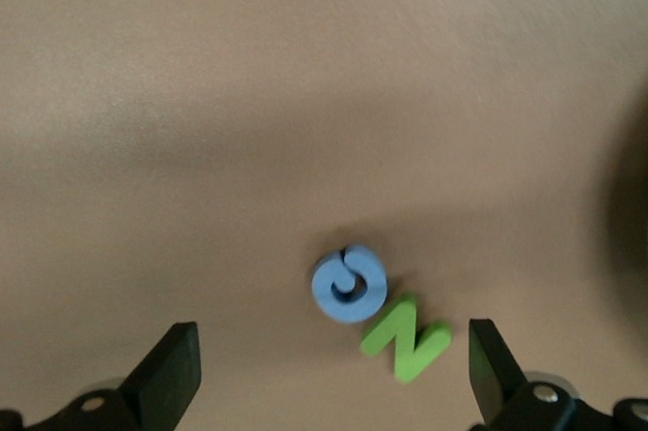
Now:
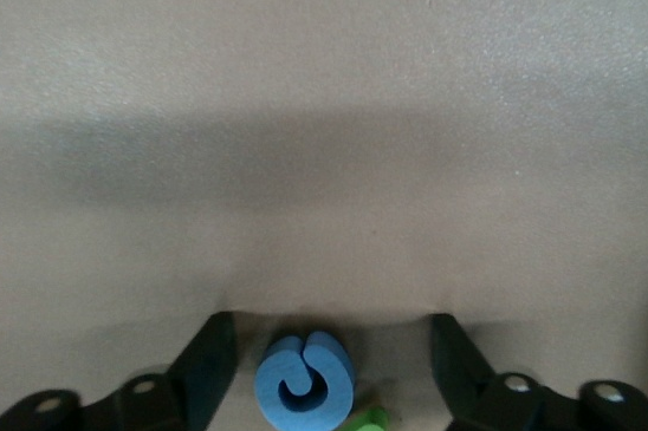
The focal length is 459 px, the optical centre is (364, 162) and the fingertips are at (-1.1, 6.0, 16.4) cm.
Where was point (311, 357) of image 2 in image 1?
[351, 263]
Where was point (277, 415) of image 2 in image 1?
[333, 308]
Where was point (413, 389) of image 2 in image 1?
[430, 273]
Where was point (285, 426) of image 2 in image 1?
[340, 315]
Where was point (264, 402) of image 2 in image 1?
[321, 300]
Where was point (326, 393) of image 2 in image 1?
[366, 287]
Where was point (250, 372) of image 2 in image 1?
[306, 280]
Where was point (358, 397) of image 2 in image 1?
[391, 285]
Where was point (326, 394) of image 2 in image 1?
[367, 288]
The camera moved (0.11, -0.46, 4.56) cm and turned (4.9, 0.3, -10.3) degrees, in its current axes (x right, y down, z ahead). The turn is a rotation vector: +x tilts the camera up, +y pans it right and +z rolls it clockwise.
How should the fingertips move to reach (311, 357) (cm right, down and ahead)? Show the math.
Match in image 1: (351, 263)
Lens distortion: small
Without the rotation = (351, 263) rotated by (-4.9, -0.3, 10.3) degrees = (326, 301)
Shift in y = 301 - 357 = -56 px
Pixels from centre = 301 - 162 = 139 px
Depth = (focal length * move down - pixels from centre * move ahead) / shift = (459 * (-0.46) - 139 * 4.56) / (-56) = (-211.14 - 633.84) / (-56) = -844.98 / (-56) = 15.1 cm
Right of the camera = (x - centre x) * depth / focal length = (311 - 364) * 15.1 / 459 = -1.7 cm
Down from the camera = (y - centre y) * depth / focal length = (357 - 162) * 15.1 / 459 = 6.4 cm
From the fingertips = (right, down, depth) - fingertips = (-1.7, 6.4, 15.1) - (-1.1, 6.0, 16.4) = (-0.6, 0.4, -1.3) cm
Between the fingers? yes
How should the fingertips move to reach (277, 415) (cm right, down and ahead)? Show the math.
Match in image 1: (333, 308)
Lens distortion: small
Without the rotation = (333, 308) rotated by (-4.9, -0.3, 10.3) degrees = (300, 344)
Shift in y = 344 - 415 = -71 px
Pixels from centre = 344 - 162 = 182 px
Depth = (focal length * move down - pixels from centre * move ahead) / shift = (459 * (-0.46) - 182 * 4.56) / (-71) = (-211.14 - 829.92) / (-71) = -1041.06 / (-71) = 14.7 cm
Right of the camera = (x - centre x) * depth / focal length = (277 - 364) * 14.7 / 459 = -2.8 cm
Down from the camera = (y - centre y) * depth / focal length = (415 - 162) * 14.7 / 459 = 8.1 cm
From the fingertips = (right, down, depth) - fingertips = (-2.8, 8.1, 14.7) - (-1.1, 6.0, 16.4) = (-1.7, 2.1, -1.7) cm
Between the fingers? no
